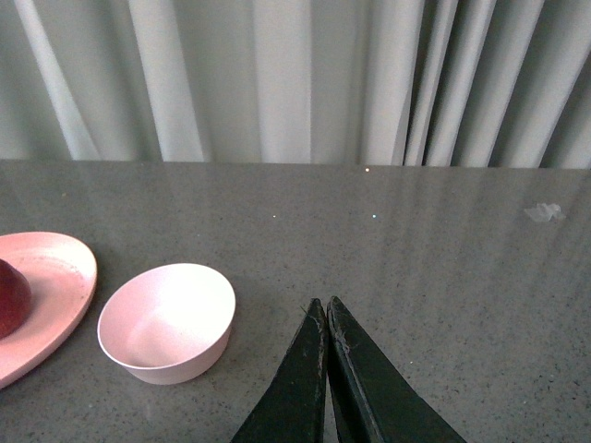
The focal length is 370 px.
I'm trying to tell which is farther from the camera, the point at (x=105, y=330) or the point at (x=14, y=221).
The point at (x=14, y=221)
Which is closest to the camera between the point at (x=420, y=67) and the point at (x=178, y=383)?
The point at (x=178, y=383)
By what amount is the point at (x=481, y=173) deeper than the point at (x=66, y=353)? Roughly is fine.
311 mm
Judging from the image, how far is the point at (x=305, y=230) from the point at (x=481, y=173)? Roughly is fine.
367 mm
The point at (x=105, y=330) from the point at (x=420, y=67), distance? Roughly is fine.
543 mm
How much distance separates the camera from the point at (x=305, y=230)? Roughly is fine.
504 mm
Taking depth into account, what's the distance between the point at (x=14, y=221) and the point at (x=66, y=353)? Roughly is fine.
286 mm
